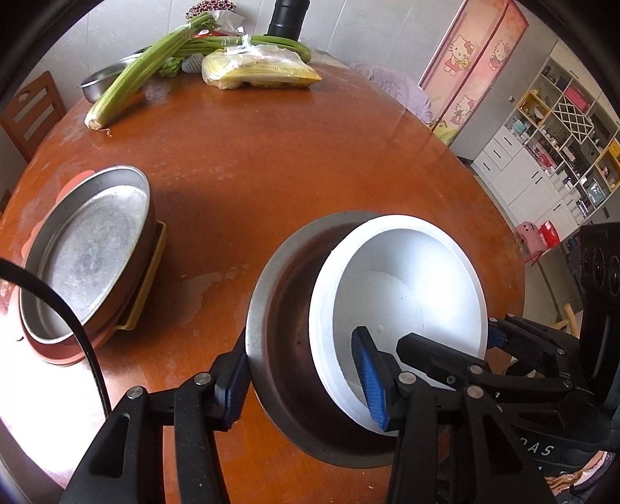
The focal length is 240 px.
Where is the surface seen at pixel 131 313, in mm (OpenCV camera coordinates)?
(-98, 23, 104)

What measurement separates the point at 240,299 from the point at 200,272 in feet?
0.115

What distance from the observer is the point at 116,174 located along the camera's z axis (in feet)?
0.421

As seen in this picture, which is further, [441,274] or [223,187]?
[223,187]

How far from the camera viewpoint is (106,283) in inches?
4.19

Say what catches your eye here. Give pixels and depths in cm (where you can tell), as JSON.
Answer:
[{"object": "nested steel bowl", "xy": [287, 310], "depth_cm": 11.2}, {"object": "metal pan", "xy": [85, 252]}, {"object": "table", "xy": [271, 163], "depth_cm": 22.8}]

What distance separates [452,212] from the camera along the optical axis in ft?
0.910

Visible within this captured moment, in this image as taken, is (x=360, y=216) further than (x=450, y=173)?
No

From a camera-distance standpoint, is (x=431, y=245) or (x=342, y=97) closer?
(x=431, y=245)

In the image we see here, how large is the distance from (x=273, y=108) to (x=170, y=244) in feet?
0.873

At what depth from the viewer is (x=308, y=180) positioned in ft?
0.745

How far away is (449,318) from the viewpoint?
129mm

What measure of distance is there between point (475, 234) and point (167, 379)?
37.7cm

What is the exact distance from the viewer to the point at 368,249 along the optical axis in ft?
0.407

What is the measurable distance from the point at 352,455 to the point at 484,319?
0.105m

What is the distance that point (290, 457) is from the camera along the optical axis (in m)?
0.113

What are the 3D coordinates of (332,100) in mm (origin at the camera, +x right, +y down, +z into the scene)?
(47, -319, 363)

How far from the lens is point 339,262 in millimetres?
98
